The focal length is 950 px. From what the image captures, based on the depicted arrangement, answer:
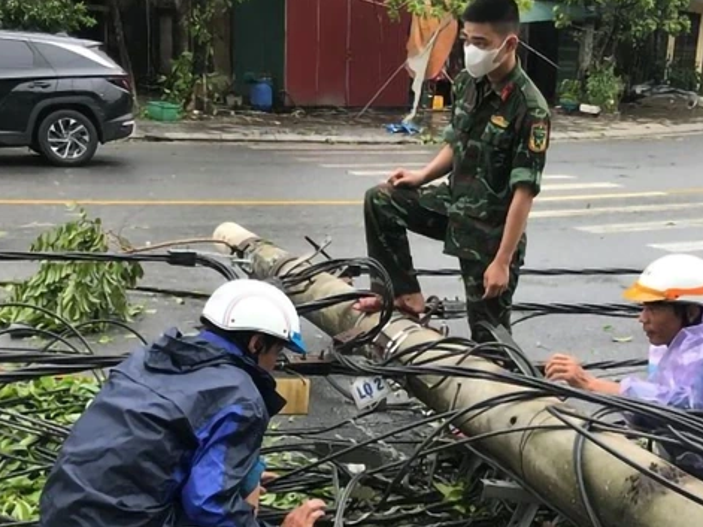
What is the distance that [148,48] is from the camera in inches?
909

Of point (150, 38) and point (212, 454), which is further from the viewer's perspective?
point (150, 38)

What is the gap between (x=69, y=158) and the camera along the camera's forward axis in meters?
12.5

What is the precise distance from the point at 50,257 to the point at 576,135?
56.7 ft

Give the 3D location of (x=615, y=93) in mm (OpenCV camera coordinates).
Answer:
(6870, -4412, 24804)

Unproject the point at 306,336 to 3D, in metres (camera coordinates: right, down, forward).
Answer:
(-0.29, 0.47, 6.17)

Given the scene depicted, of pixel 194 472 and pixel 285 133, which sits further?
pixel 285 133

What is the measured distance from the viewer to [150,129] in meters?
17.2

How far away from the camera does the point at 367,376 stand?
12.4ft

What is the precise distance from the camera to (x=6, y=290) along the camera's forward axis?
266 inches

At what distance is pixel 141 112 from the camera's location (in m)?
19.0

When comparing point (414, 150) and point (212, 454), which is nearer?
point (212, 454)

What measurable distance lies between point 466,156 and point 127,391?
2.18 meters

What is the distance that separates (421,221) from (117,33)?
55.8 ft

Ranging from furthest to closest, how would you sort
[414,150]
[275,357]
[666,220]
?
[414,150]
[666,220]
[275,357]

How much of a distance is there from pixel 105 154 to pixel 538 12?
1463cm

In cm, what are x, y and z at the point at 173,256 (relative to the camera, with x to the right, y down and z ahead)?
(-92, -3, 504)

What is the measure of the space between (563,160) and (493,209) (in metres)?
12.6

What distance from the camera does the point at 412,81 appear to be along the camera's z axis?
22.5 metres

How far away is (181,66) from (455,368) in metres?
16.8

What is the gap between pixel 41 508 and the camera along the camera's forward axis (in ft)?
9.15

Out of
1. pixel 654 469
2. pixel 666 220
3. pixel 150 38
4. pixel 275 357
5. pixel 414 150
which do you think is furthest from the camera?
pixel 150 38

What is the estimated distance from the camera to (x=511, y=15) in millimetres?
4117
